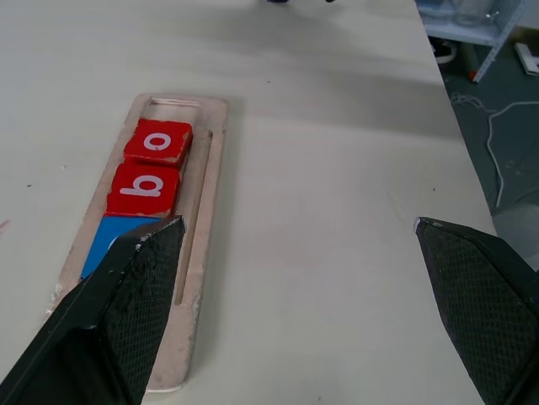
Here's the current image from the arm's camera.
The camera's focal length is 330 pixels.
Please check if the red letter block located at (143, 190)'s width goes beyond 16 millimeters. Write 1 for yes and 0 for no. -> 1
